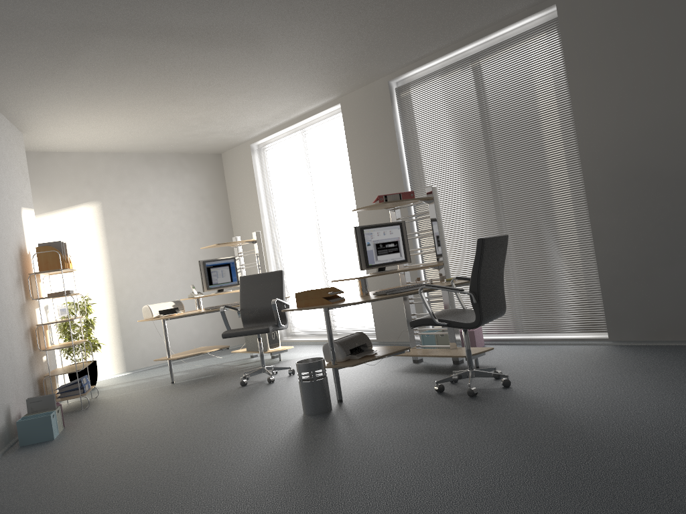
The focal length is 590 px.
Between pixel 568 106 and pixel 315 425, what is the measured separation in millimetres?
3455

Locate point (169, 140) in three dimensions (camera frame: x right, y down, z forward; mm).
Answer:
(-2305, -1556, 7908)

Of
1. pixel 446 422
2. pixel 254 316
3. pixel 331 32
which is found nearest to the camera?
pixel 446 422

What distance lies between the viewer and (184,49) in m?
4.98

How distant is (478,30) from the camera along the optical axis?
5578 millimetres

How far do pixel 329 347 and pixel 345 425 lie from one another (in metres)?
0.79

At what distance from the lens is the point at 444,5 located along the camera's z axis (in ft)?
16.0

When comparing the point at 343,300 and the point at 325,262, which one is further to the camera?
the point at 325,262

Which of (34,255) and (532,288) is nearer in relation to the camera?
(532,288)

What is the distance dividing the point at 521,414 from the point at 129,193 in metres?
6.45

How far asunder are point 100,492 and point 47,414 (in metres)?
1.82

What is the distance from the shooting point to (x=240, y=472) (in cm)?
317

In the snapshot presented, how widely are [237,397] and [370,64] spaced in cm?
353

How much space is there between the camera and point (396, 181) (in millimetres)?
6599

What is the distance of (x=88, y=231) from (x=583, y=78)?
6.14 metres

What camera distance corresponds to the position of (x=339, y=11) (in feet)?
15.4

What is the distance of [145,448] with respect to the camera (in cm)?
394

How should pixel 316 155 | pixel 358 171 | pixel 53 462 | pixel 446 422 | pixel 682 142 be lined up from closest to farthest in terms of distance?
pixel 446 422, pixel 53 462, pixel 682 142, pixel 358 171, pixel 316 155

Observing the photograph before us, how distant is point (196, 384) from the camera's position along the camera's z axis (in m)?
6.20

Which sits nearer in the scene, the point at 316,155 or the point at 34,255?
the point at 34,255

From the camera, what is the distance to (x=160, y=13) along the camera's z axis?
14.0ft

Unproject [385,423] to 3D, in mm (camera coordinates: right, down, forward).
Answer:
(262, 1029, 3658)

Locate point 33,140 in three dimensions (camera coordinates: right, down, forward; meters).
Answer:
(-3.62, -1.37, 6.94)
